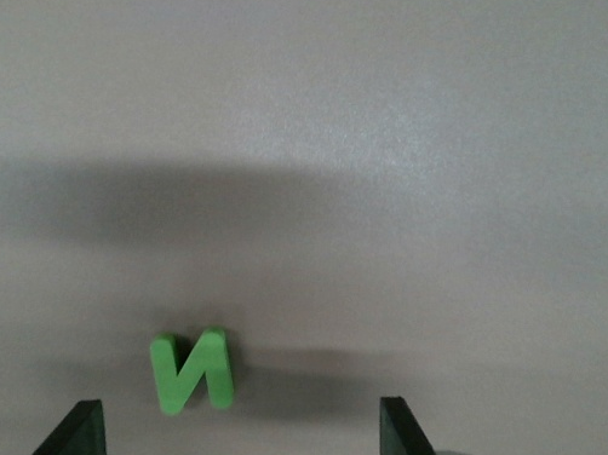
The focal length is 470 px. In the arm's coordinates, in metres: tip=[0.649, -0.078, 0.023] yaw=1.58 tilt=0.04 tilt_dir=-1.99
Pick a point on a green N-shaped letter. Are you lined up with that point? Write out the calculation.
Green N-shaped letter: pixel (176, 384)
Going straight down, the gripper lands at: (248, 374)
Offset right in the image ≈ -0.028 m
Offset up in the image ≈ -0.001 m
Image right, in the arm's axes = (cos(yaw), sin(yaw)) = (cos(1.58), sin(1.58)) = (-0.009, 1.000)
Image up, in the arm's axes = (-sin(yaw), cos(yaw)) = (-1.000, -0.009)
Move = offset right × image right + offset up × image up = -0.028 × (-0.009, 1.000) + (-0.001) × (-1.000, -0.009) = (0.001, -0.028) m
New position = tip + move = (0.649, -0.078) + (0.001, -0.028) = (0.650, -0.106) m
Distance to move = √(0.001² + (-0.028)²) = 0.028 m
Lined up (within 0.02 m)? 0.028 ≥ 0.02, so no
